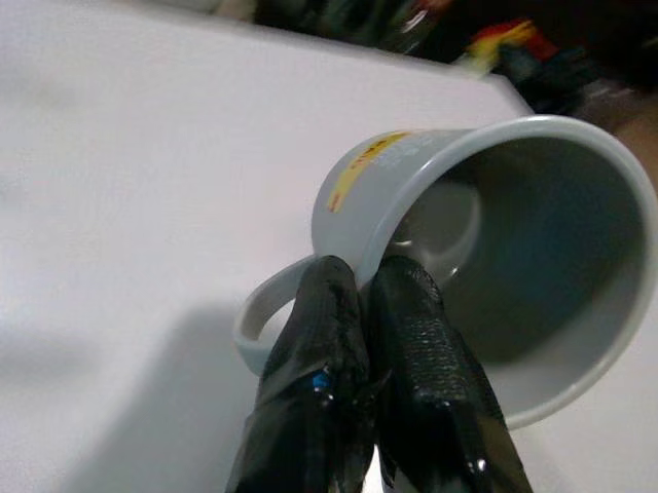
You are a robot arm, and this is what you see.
Input: is the spot at pixel 147,367 behind the spot at pixel 94,475 depth-wise
Output: Yes.
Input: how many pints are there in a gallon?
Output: there are 8 pints in a gallon.
Input: Judge whether the mug at 495,226 lies more than 74 mm away from the camera.
Output: Yes.
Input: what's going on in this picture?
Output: a black two-fingered gripper has a light-coloured mug tilted over a white surface, with a blurry, cluttered background behind it.
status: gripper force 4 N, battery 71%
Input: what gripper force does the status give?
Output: 4 N
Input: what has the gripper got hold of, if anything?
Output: it's gripping a mug by the side of its rim.
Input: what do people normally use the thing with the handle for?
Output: it's normally used for drinking hot drinks like coffee or tea.
